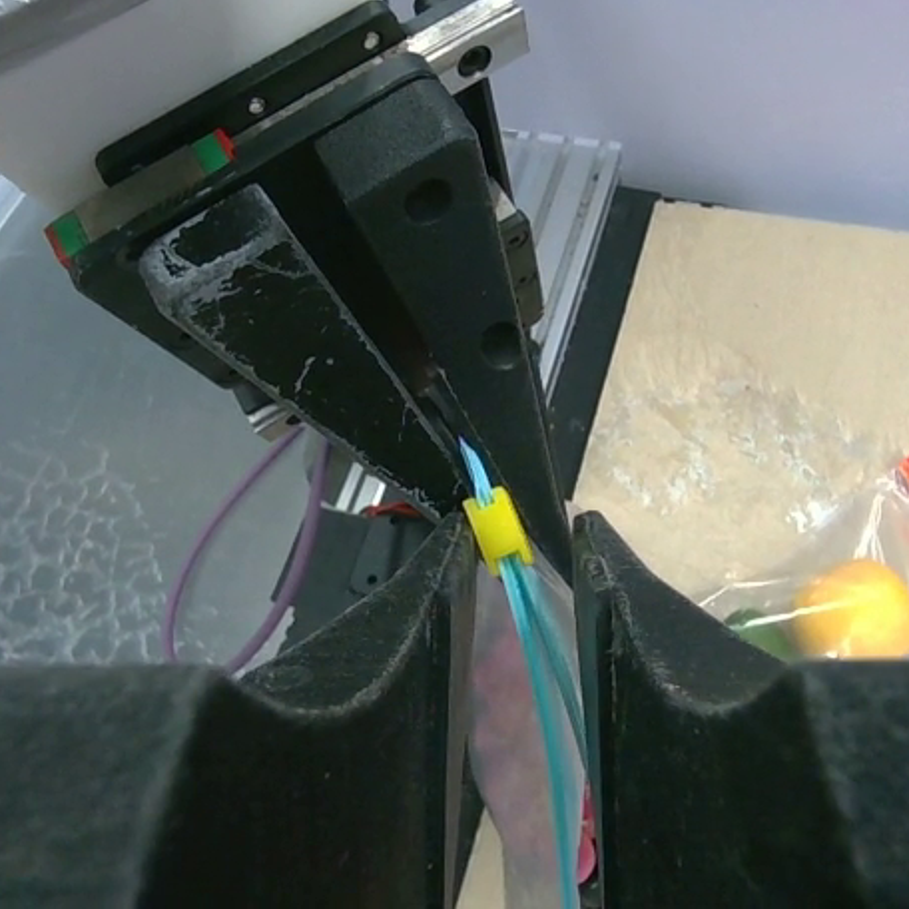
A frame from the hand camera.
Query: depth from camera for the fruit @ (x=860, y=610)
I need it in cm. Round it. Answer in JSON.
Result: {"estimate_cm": 39}
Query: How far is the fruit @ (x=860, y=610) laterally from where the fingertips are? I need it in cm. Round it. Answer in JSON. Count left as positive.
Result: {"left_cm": -17}
